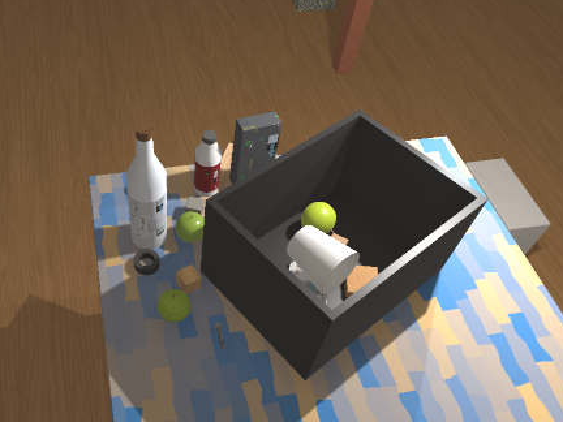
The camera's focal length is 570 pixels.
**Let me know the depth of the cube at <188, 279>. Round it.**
roughly 109 cm

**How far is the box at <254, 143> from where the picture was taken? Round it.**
roughly 122 cm

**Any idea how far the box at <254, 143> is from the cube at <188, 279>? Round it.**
roughly 33 cm

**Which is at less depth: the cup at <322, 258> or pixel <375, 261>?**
the cup at <322, 258>

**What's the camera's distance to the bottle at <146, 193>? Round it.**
roughly 103 cm

